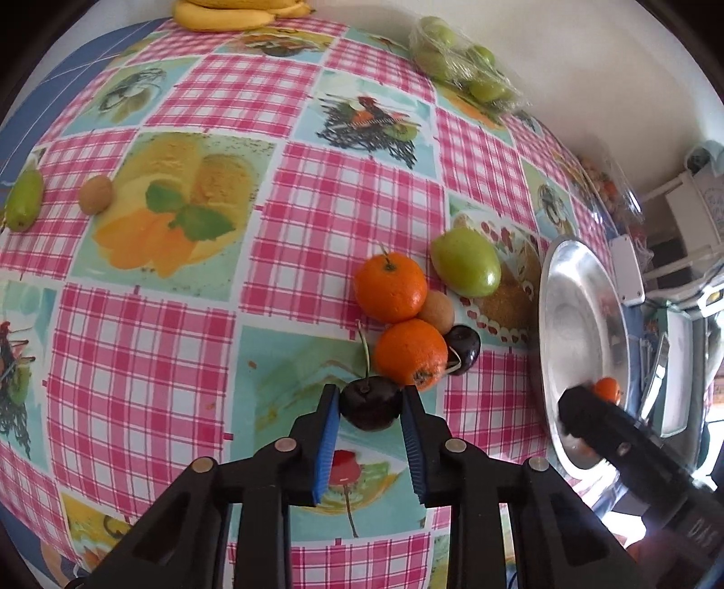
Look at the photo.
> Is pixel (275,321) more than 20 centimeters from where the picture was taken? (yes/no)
no
